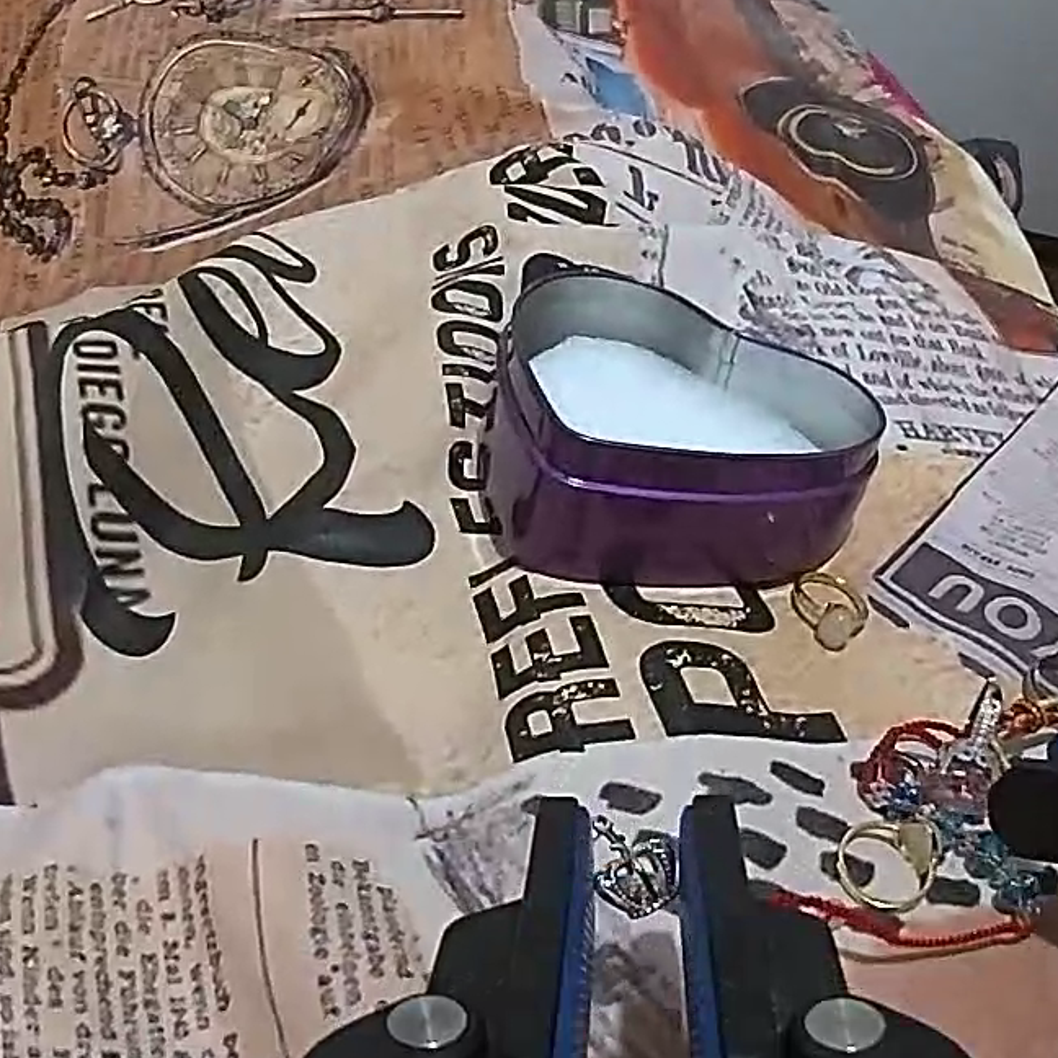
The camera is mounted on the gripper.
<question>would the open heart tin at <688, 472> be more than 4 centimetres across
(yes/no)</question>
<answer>Yes</answer>
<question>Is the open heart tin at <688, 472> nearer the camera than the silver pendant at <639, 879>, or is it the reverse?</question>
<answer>The silver pendant</answer>
